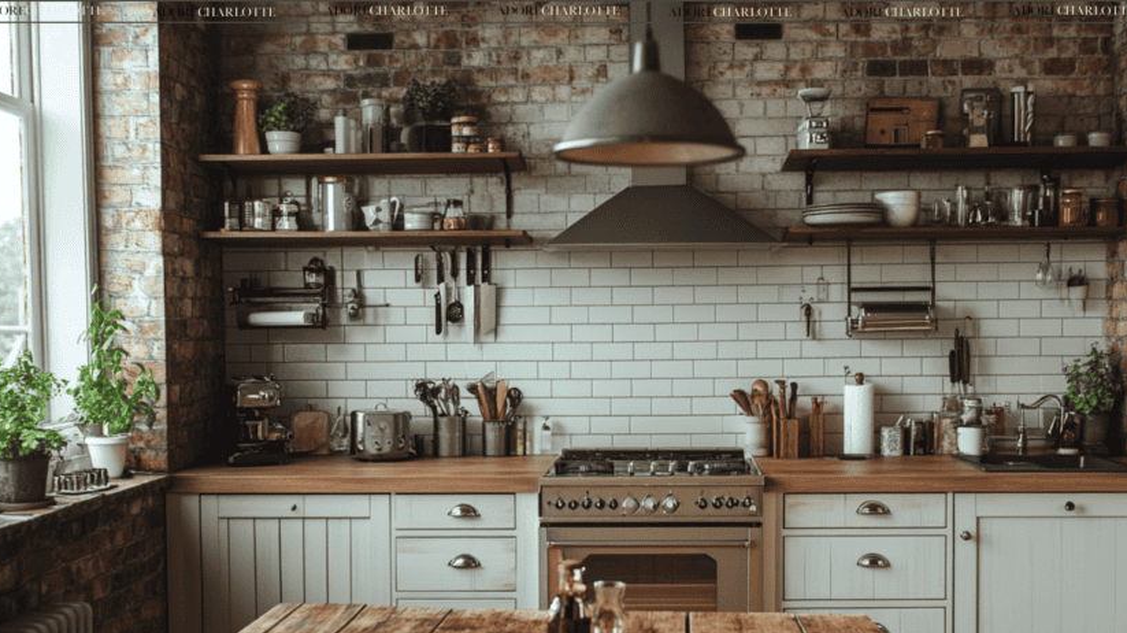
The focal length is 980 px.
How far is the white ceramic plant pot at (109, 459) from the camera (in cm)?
402.0
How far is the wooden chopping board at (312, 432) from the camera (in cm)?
487.5
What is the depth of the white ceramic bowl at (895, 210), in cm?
460.2
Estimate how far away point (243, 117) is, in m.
4.629
